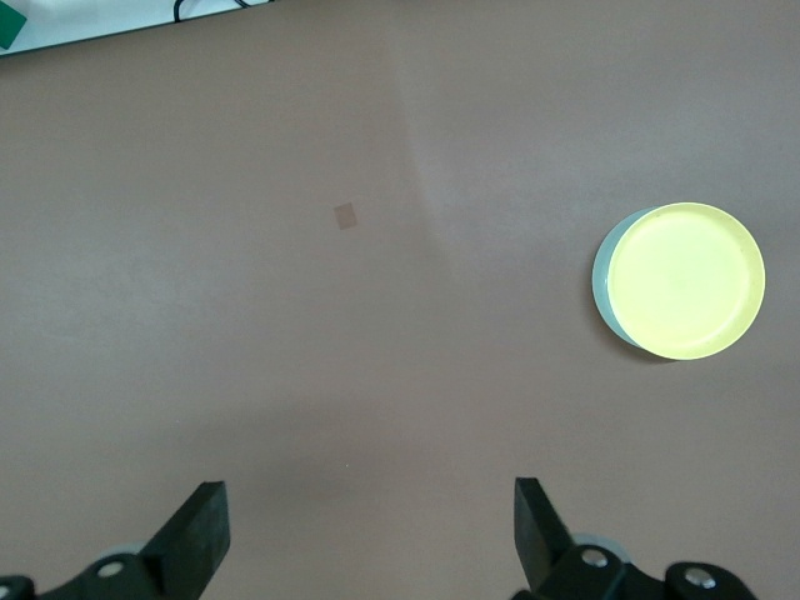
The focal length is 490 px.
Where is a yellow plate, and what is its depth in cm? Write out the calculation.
Location: (688, 280)
Edges: (608, 281), (764, 281)
Apparent span = 764 - 608 = 156 px
True span ~ 18.1 cm
Distance = focal length * true span / apparent span = 490 * 18.1 / 156 = 56.9 cm
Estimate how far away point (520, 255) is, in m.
0.60
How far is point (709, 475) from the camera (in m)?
0.60
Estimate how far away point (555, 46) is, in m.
0.60
